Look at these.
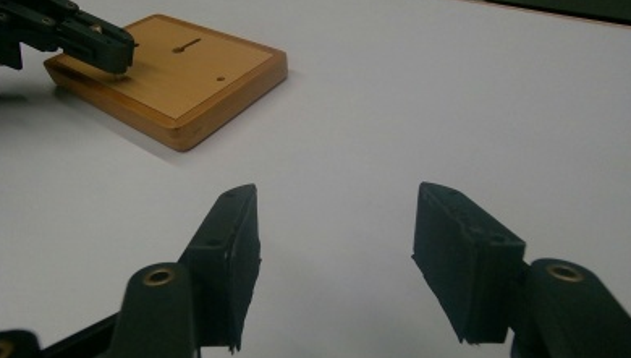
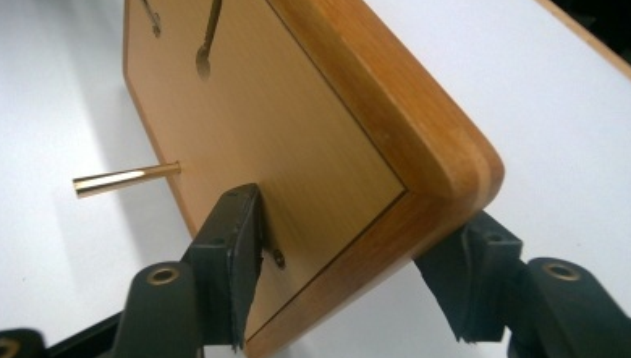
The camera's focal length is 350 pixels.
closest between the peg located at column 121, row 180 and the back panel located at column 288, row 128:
The back panel.
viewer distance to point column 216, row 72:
9.9 cm.
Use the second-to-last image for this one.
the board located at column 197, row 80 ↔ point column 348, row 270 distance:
18.4 cm.
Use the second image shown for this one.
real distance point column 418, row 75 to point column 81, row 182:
12.8 cm.
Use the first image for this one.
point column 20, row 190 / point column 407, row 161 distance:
25.3 cm.
